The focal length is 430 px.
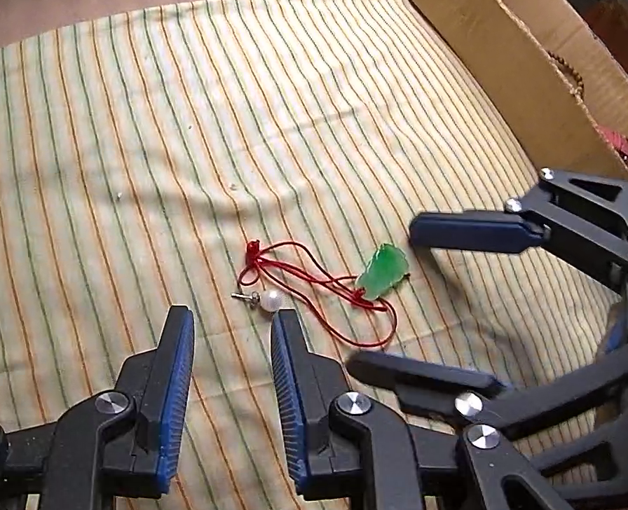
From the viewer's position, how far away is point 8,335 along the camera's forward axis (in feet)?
0.391

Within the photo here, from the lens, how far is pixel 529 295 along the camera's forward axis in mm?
222

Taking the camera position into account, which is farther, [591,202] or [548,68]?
[548,68]

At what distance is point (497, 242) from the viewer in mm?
174

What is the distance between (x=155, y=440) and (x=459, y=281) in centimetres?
16.6

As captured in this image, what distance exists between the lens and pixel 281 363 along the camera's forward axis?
9.9 centimetres

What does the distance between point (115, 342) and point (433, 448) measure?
0.357 ft

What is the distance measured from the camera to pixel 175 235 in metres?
0.158

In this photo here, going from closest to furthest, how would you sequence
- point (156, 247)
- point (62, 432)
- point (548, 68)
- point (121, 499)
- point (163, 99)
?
point (62, 432) → point (121, 499) → point (156, 247) → point (163, 99) → point (548, 68)

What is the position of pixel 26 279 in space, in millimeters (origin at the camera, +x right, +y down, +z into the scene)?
(-100, 11, 129)

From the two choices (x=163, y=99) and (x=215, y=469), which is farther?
(x=163, y=99)

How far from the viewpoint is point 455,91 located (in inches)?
10.43

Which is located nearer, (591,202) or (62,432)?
(62,432)

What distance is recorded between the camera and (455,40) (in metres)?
0.277

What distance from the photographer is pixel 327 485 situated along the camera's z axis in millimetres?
72

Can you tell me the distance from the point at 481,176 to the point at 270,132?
12.8 centimetres

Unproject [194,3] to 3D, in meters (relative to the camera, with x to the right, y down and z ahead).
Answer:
(-0.063, -0.141, 0.207)

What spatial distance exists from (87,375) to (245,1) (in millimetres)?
218

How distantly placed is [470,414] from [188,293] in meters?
0.105

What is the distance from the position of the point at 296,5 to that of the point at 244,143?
0.119m

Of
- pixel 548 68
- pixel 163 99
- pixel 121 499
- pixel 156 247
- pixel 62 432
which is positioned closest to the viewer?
pixel 62 432

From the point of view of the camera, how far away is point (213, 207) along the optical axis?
16.7cm

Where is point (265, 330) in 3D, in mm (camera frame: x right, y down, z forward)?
(-18, 28, 159)
